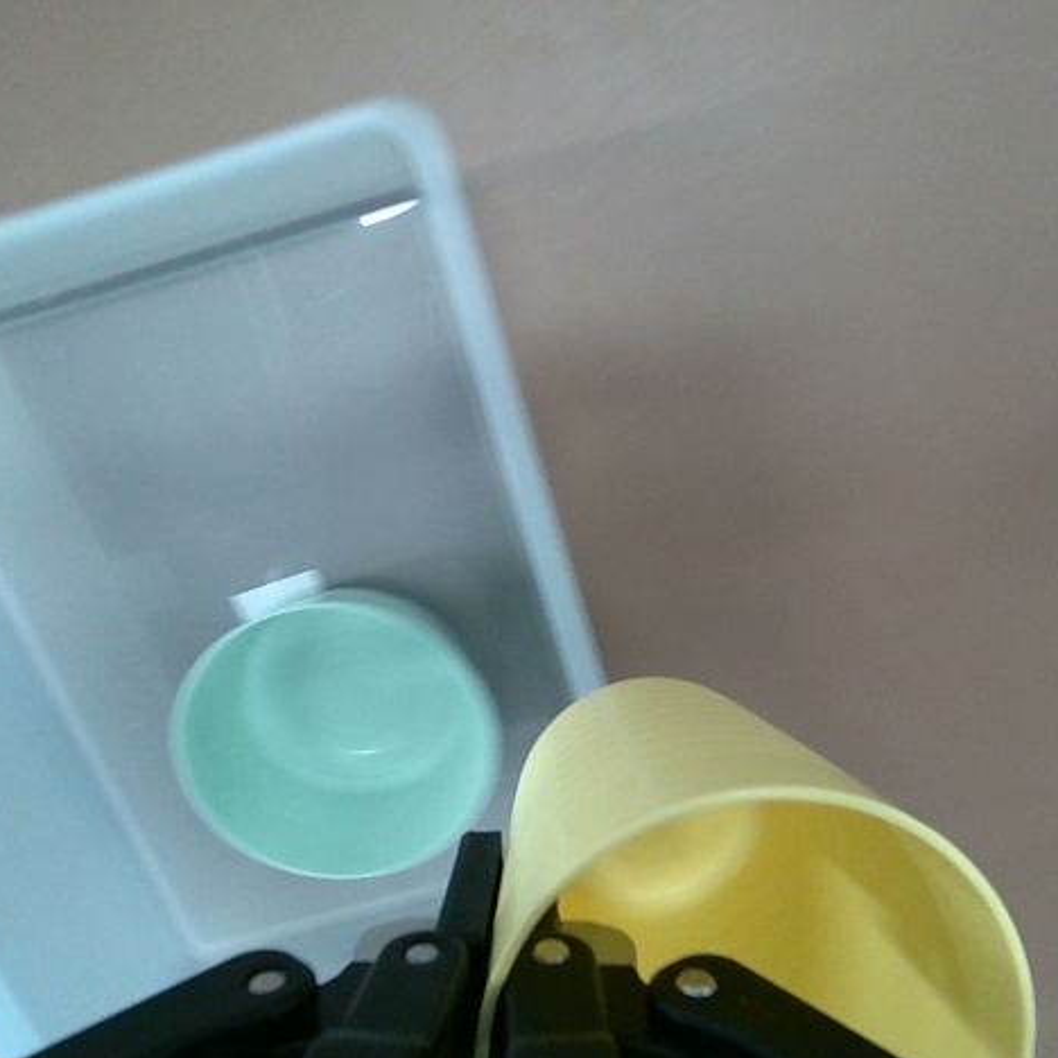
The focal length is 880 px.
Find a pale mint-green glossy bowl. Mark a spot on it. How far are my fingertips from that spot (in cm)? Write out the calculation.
Where the fingertips would meet: pixel (508, 883), depth ≈ 16.4 cm
Pale mint-green glossy bowl: pixel (335, 733), depth ≈ 39.0 cm
Forward = object depth − fingertip depth = 39.0 − 16.4 = 22.6 cm
Right of the fingertips ≈ -9.1 cm
Down from the fingertips ≈ 1.9 cm
Straight-line distance = √(forward² + right² + down²) = √(22.6² + (-9.1)² + 1.9²) = 24.4 cm
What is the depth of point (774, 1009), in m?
0.10
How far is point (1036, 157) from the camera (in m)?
0.32
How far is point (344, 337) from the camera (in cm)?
33.0
